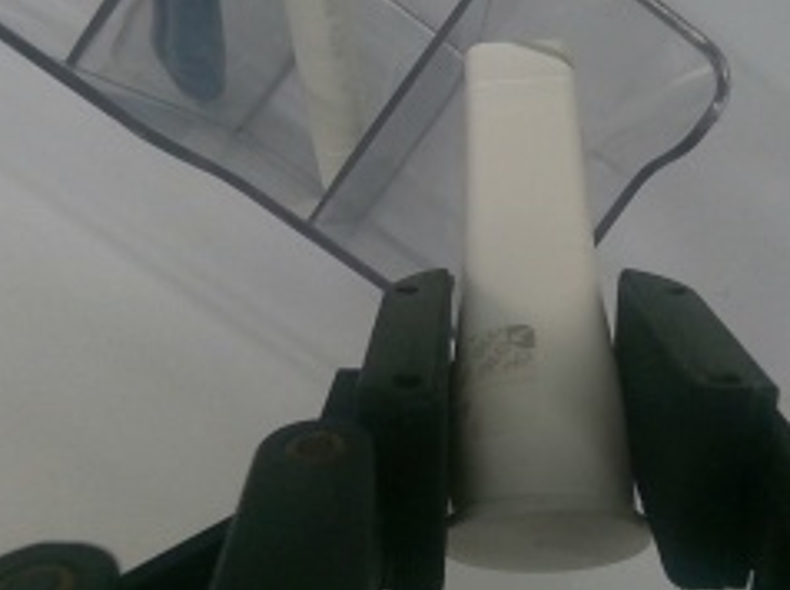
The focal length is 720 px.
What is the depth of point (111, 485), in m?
0.212
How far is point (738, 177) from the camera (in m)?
0.214
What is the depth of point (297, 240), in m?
0.209
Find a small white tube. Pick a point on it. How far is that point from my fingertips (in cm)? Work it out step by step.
Where the fingertips would meet: pixel (515, 327), depth ≈ 11.2 cm
Small white tube: pixel (320, 4), depth ≈ 12.9 cm
Forward = object depth - fingertip depth = 12.9 - 11.2 = 1.7 cm
Right of the fingertips ≈ -3.4 cm
Down from the fingertips ≈ -5.7 cm
Straight-line distance = √(forward² + right² + down²) = √(1.7² + (-3.4)² + (-5.7)²) = 6.9 cm
